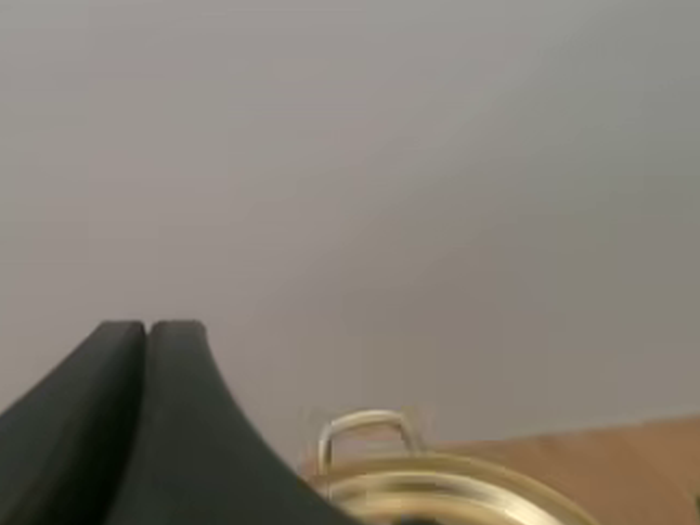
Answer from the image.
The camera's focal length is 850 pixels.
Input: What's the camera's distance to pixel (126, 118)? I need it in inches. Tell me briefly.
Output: Somewhere near 18.0 inches.
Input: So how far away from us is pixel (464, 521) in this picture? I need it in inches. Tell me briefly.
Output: About 15.8 inches.
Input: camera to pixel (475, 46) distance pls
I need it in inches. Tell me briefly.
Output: Depth: 18.7 inches.
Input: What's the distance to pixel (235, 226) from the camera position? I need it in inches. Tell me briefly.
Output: I'd estimate 19.4 inches.
